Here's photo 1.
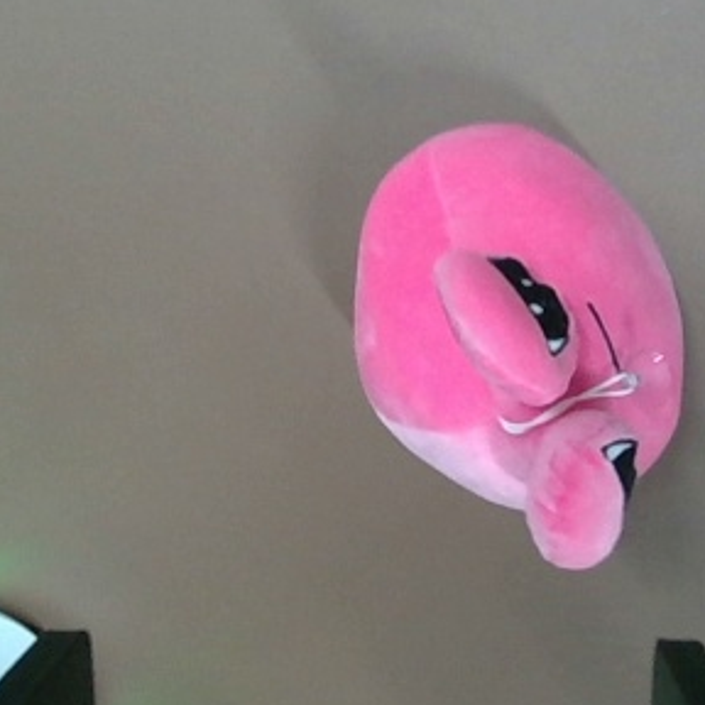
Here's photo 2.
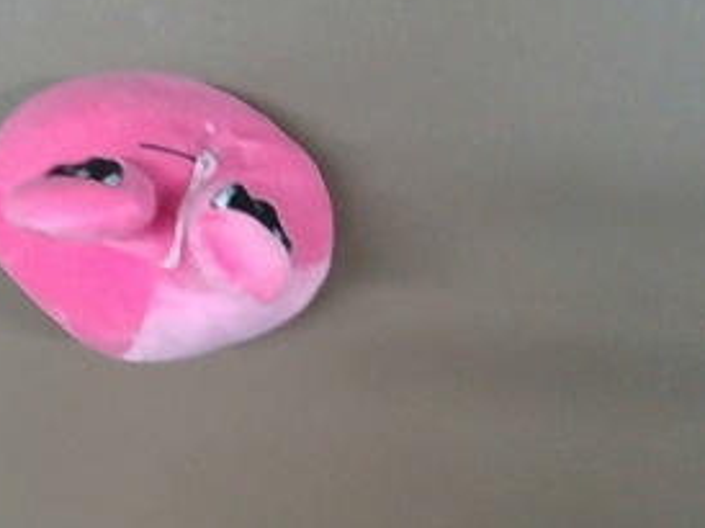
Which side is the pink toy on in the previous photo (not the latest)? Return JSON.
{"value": "right"}
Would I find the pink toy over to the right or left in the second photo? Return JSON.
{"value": "left"}
